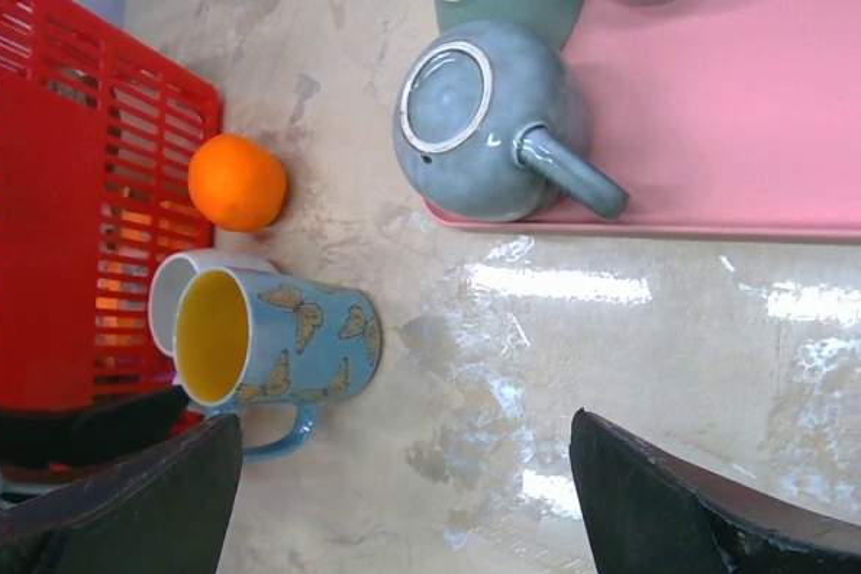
(1) Would cropping away the left half of this picture keep the blue mug in view?
Solution: no
(2) Ranking the objects by how close they appear to the image's bottom edge, closest first, does the orange at pixel (238,184) rank above the blue mug?
Solution: no
(3) Which way should the orange at pixel (238,184) slide to get closer to the centre of the photo, right or left?
Solution: right
(4) Taking the gripper as zero, is the blue mug's sideways error toward the camera's left or right?
Solution: left
(5) If the robot must leave behind whichever item appears nearer the bottom of the photo, which of the orange at pixel (238,184) or the blue mug does it take?
Solution: the orange
